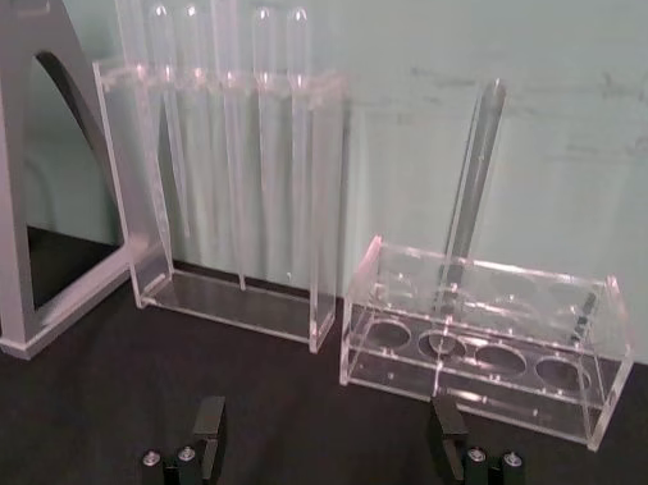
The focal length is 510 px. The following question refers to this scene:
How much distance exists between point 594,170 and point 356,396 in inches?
7.89

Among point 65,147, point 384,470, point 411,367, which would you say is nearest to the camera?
point 384,470

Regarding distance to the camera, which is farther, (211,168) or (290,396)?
(211,168)

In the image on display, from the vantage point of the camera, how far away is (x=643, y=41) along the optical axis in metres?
0.273

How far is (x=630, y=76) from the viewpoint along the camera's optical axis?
0.281 metres

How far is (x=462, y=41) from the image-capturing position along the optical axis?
0.988 feet

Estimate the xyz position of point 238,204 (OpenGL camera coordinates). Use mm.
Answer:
(-69, 31, -405)

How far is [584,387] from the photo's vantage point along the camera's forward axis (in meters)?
0.311

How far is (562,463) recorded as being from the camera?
280mm

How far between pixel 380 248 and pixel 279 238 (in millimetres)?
88

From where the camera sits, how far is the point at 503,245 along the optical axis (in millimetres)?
349

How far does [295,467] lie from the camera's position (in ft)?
0.892

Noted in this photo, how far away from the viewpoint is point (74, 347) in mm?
349

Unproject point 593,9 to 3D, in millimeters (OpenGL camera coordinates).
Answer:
(143, 124, -274)

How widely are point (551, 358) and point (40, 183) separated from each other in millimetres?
473

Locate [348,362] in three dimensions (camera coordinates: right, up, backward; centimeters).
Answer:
(1.7, -8.1, -33.9)

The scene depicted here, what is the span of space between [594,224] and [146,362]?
0.307 meters

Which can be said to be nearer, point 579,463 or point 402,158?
point 579,463

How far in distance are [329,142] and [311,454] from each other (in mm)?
194

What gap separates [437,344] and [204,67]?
23.7 centimetres

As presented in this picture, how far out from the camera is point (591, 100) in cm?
29.3

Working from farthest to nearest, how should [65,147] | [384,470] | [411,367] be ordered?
[65,147] > [411,367] > [384,470]
